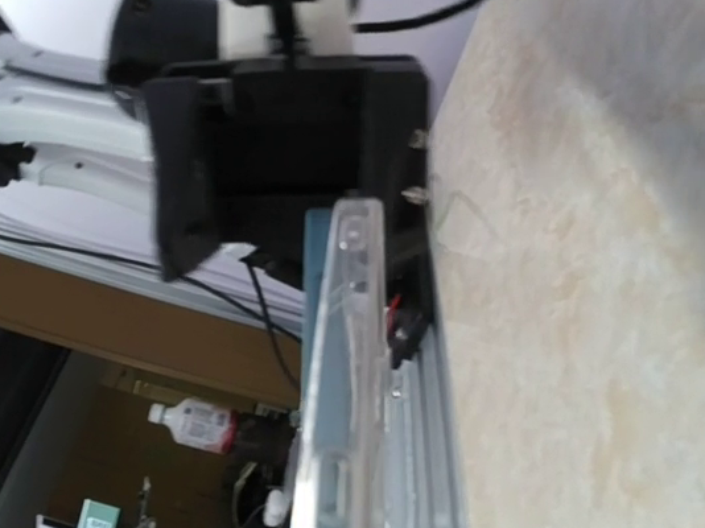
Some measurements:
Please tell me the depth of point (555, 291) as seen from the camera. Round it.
32 cm
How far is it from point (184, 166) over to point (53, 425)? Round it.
602 cm
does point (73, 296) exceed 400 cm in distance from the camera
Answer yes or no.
No
